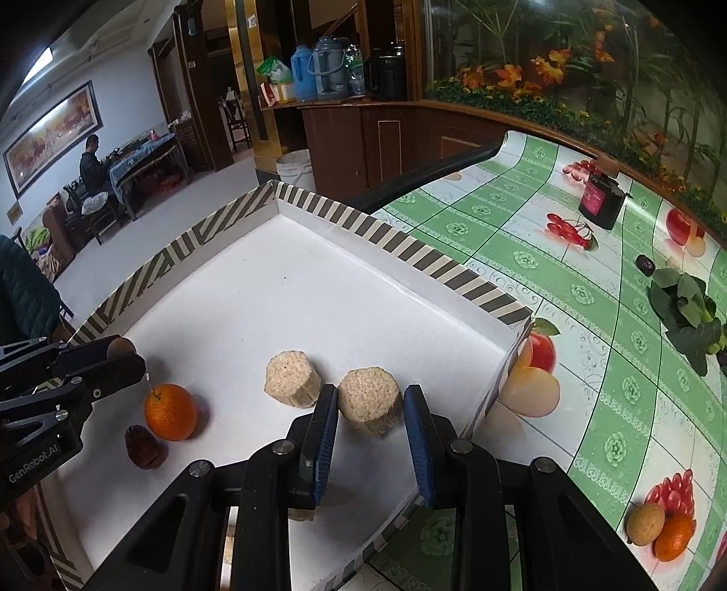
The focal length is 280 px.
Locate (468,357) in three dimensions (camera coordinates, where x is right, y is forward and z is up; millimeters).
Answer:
(59, 152, -19)

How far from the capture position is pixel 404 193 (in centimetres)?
27.8

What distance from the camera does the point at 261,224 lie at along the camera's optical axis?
0.230 m

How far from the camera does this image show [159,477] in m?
0.110

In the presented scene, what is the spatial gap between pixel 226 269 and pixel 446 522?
8.78 inches

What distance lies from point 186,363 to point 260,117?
2.064 metres

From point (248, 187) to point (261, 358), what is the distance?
2.609 metres

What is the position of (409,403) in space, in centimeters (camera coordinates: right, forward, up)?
(1.8, 10.8, -3.2)

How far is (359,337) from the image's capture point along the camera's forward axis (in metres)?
0.163

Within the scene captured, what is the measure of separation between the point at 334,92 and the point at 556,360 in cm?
145.1

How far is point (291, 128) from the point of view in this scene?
59.84 inches

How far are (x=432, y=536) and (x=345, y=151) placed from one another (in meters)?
1.485

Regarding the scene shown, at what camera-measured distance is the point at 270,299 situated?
182 mm

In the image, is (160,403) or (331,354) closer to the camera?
(160,403)

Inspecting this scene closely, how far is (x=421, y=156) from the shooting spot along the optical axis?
3.782 feet

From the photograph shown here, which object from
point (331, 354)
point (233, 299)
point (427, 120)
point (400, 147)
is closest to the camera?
point (331, 354)

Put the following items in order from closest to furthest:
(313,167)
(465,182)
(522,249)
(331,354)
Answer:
(331,354) < (522,249) < (465,182) < (313,167)

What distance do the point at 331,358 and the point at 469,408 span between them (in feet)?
0.263

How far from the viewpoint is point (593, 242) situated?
228 millimetres

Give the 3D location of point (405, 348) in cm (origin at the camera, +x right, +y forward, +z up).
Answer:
(2.3, 15.8, -1.4)

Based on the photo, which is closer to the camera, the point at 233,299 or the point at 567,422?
the point at 567,422

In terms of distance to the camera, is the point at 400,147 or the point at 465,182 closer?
the point at 465,182

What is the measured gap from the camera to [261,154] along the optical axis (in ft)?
5.805
